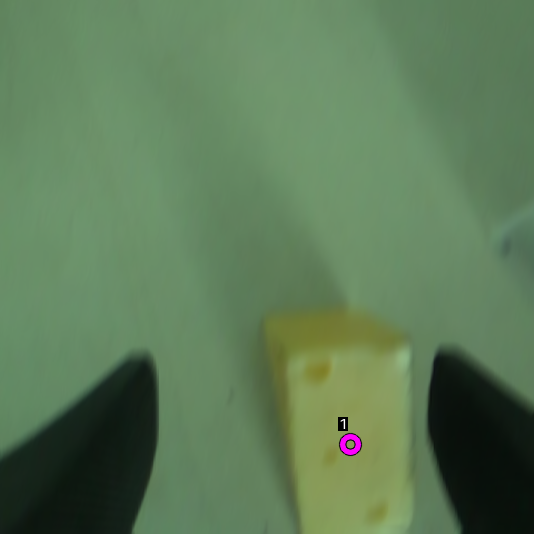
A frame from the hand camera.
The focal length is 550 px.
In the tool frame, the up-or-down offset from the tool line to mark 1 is 25 mm down.
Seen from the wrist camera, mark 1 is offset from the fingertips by 14 mm right.
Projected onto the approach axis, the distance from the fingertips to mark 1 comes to 12 mm.
